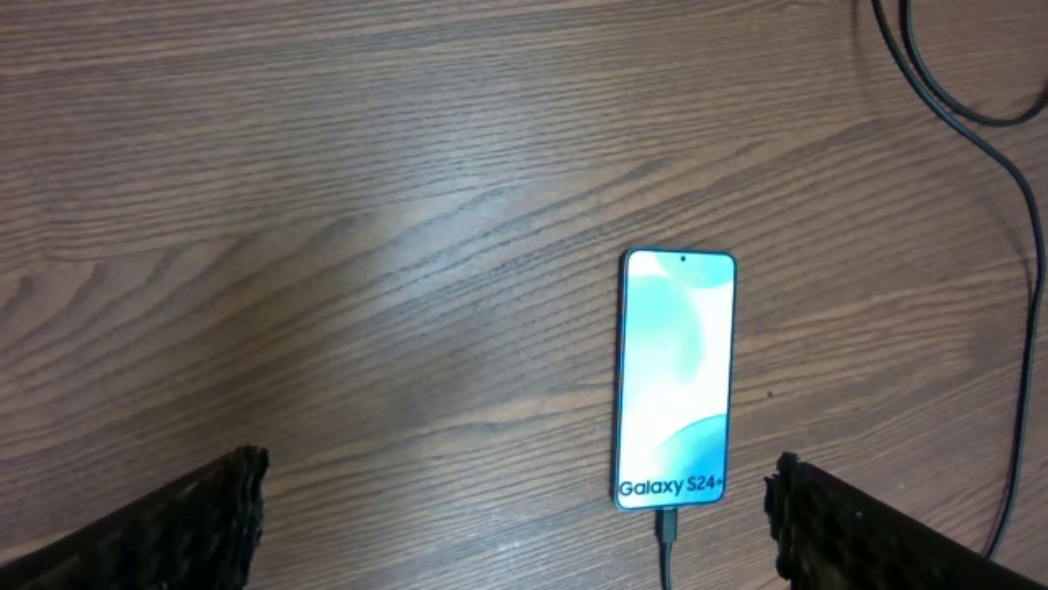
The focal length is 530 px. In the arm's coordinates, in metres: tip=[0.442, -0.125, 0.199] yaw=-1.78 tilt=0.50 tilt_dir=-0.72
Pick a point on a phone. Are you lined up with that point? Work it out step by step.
Phone: pixel (678, 281)
Spot straight below the gripper: (427, 348)
Offset right in the image ≈ 0.148 m
Offset up in the image ≈ 0.039 m
Image right, in the arm's axes = (cos(yaw), sin(yaw)) = (cos(-1.78), sin(-1.78)) = (-0.208, -0.978)
Image up, in the arm's axes = (-sin(yaw), cos(yaw)) = (0.978, -0.208)
Move = offset right × image right + offset up × image up = 0.148 × (-0.208, -0.978) + 0.039 × (0.978, -0.208) = (0.007, -0.153) m
Target = tip + move = (0.442, -0.125) + (0.007, -0.153) = (0.449, -0.278) m
Length of the move = √(0.007² + (-0.153)²) = 0.153 m
Lined up (within 0.02 m)? 0.153 ≥ 0.02, so no
